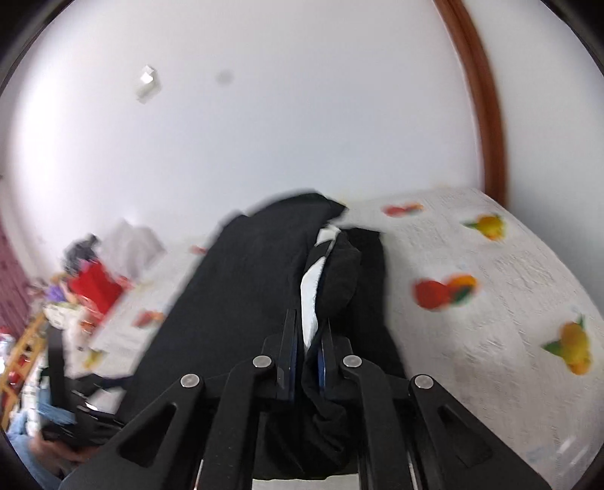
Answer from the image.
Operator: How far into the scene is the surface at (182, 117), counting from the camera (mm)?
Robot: 466 millimeters.
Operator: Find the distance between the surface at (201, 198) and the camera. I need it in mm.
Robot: 591 millimeters.
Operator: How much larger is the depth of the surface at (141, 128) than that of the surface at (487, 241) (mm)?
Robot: 210 millimeters.
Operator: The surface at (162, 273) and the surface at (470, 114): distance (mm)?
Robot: 838 millimeters.
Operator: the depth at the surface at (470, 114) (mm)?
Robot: 365 millimeters.
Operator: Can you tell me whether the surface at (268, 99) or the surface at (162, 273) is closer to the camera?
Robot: The surface at (268, 99).
